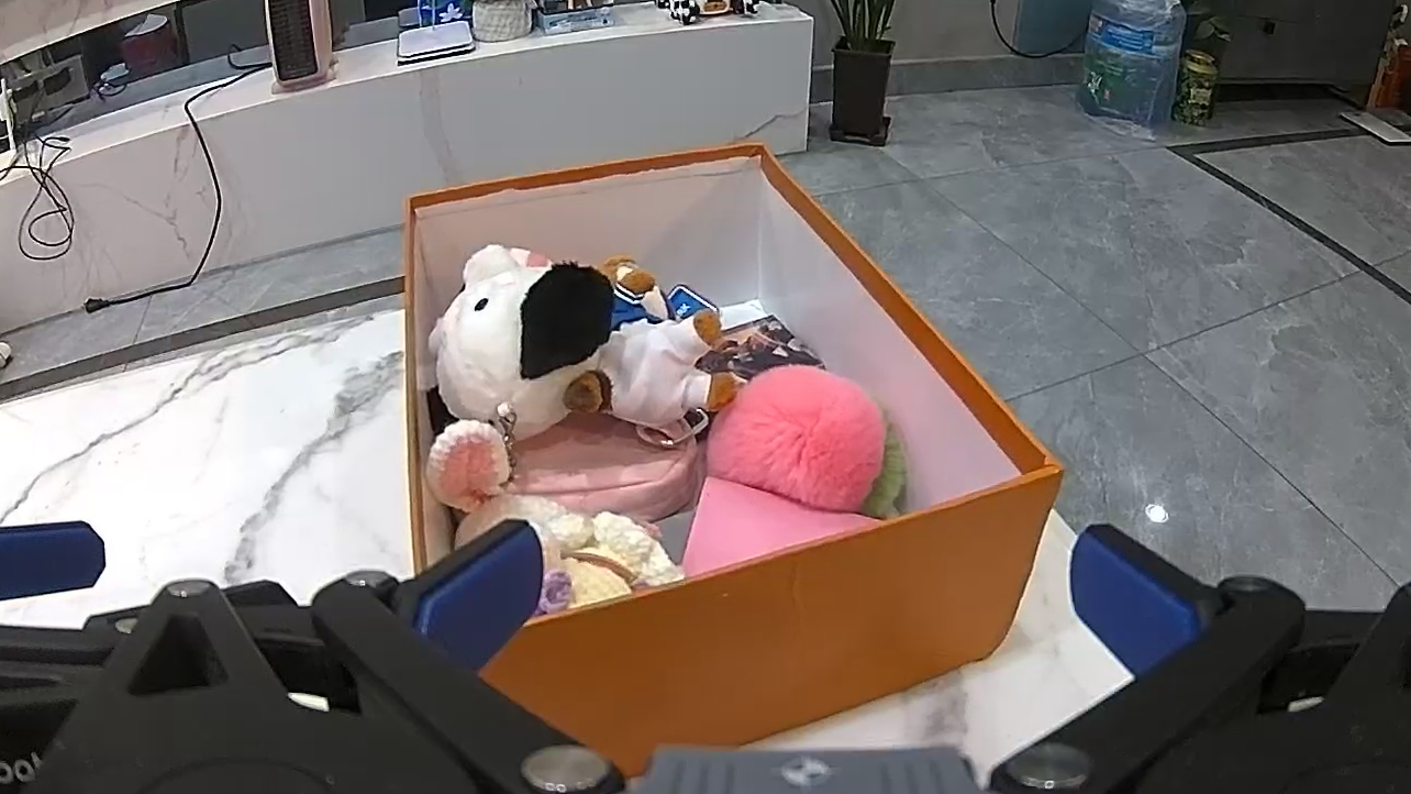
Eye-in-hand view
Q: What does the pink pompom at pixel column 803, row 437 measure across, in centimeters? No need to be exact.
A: 8
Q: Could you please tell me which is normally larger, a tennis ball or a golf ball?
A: A tennis ball is normally larger than a golf ball.
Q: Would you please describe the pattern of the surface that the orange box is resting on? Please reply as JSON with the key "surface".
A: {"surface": "white with grey marble-like veining"}
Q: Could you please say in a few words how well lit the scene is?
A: Well lit by indoor lighting
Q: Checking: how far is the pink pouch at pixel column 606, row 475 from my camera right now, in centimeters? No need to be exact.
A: 36
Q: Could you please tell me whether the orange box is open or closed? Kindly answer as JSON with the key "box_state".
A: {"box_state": "open"}
